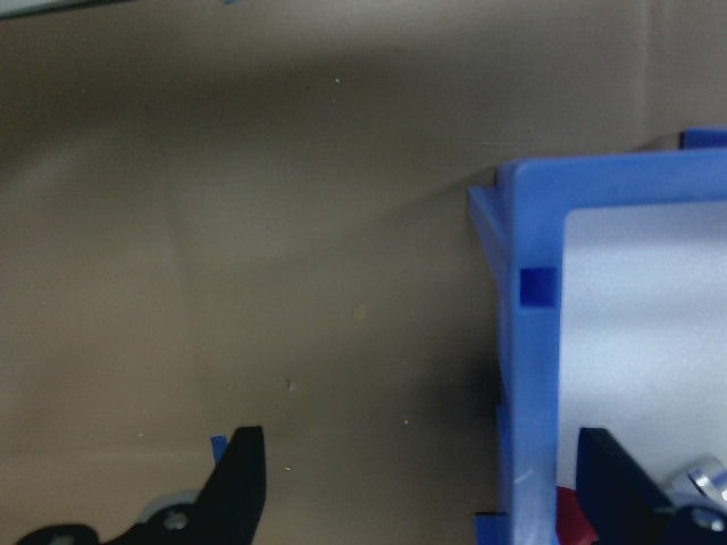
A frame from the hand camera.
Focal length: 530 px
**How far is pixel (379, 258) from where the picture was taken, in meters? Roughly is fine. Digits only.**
0.27

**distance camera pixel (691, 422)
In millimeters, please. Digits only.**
259

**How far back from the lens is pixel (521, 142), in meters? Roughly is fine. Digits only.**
0.25

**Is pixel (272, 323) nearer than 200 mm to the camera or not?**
No.

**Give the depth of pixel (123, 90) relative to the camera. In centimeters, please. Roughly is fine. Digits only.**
26

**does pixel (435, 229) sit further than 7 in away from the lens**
Yes.

